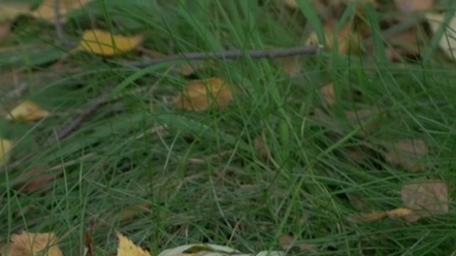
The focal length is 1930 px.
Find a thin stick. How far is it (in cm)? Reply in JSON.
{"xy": [230, 55], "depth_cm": 94.2}
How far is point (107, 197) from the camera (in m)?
0.917
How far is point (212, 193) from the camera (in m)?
0.904
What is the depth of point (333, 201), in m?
0.886
